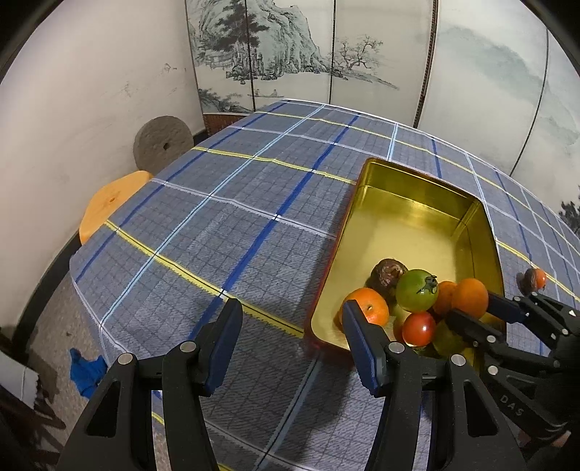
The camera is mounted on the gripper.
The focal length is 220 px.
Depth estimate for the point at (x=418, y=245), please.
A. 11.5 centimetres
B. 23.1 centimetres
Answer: B.
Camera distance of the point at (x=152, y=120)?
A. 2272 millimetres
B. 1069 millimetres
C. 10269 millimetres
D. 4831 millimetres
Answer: B.
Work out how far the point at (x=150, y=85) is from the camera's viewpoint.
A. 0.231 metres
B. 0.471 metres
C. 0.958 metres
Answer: C.
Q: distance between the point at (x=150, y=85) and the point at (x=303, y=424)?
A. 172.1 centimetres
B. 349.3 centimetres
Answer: A.
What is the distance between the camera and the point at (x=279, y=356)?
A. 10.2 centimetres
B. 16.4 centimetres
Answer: B.
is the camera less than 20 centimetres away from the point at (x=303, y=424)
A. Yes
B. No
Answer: A.
